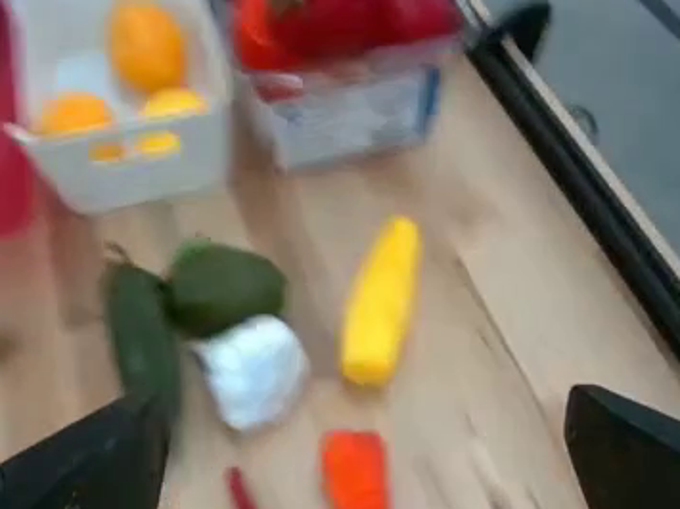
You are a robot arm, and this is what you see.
move to the yellow lemon at x=156, y=140 in tool frame ... Left by 11 cm / up by 2 cm / forward by 31 cm
the long orange carrot approach depth from fingertips ... 18 cm
Vertical end effector aim correction toward the long orange carrot (wrist cam) ... Down
the red fruit at x=420, y=8 from gripper fingertips ... 34 cm
the yellow squash at x=376, y=309 forward separation from the gripper tips along the tool axis ... 24 cm
lateral move to align with the yellow squash at x=376, y=309 ... Right by 3 cm
